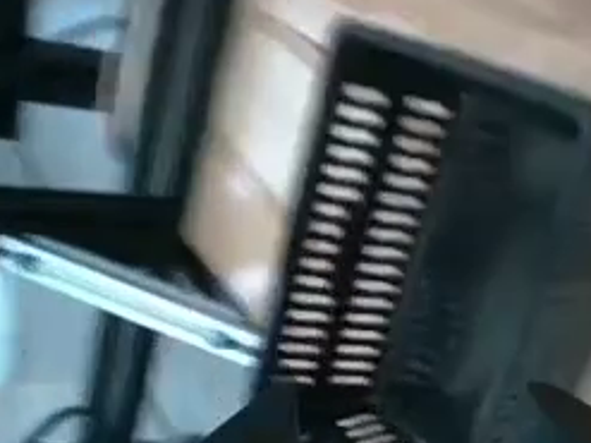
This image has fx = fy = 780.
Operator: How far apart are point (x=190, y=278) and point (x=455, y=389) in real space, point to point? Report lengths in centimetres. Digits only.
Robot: 23.8
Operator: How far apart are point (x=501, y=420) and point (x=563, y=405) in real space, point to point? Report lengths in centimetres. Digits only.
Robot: 13.3
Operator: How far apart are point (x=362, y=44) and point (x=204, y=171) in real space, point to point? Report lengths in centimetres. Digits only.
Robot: 24.3
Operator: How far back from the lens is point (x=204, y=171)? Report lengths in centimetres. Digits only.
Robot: 49.6
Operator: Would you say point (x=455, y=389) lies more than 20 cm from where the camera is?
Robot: Yes.
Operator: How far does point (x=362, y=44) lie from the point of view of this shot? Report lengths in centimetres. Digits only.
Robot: 26.8
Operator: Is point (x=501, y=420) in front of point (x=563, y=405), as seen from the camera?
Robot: No.
